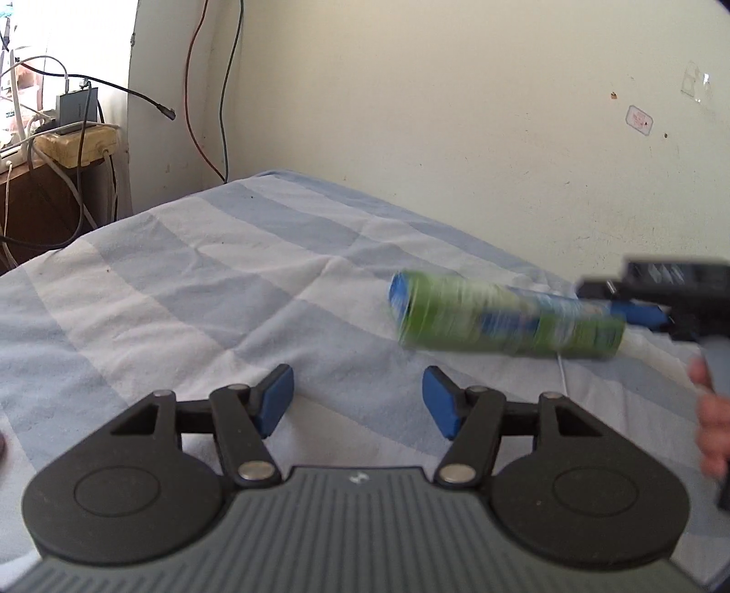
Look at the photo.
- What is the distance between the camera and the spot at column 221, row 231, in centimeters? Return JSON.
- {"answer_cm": 26.7}
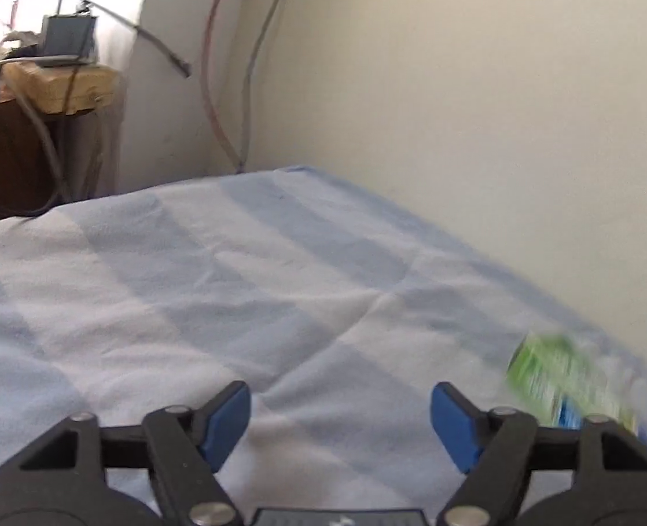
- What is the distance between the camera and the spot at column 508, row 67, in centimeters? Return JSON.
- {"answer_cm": 34.2}
